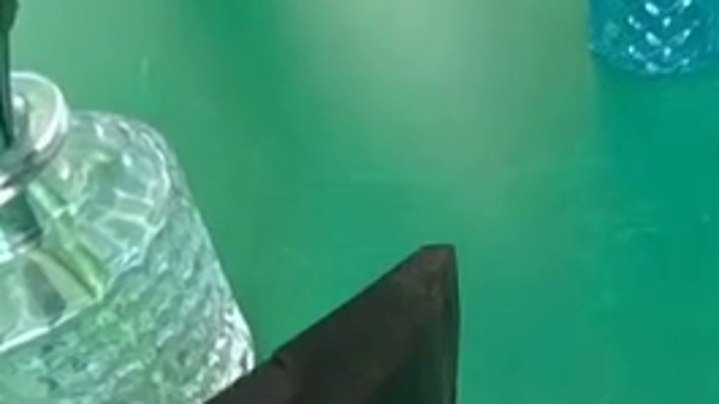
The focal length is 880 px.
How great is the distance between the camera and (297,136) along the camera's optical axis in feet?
1.08

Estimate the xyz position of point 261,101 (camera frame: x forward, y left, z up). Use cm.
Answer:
(34.7, 3.6, 3.9)

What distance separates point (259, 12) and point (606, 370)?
229mm

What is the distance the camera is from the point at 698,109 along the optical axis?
0.28 meters

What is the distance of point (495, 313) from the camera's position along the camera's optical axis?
0.834ft

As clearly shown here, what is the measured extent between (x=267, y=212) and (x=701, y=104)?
5.97 inches

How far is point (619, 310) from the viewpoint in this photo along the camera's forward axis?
243 mm

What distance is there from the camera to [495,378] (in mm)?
240

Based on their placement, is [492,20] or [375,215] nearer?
[375,215]

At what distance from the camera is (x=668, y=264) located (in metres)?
0.25

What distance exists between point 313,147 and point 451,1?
91 millimetres

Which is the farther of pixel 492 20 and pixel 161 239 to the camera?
pixel 492 20

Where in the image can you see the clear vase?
[42, 294]

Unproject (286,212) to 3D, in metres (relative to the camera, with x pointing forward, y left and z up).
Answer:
(0.304, 0.023, -0.003)

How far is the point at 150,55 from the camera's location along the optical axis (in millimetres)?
386

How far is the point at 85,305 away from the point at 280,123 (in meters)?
0.15

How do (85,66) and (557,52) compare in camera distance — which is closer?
(557,52)

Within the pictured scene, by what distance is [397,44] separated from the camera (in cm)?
35.1
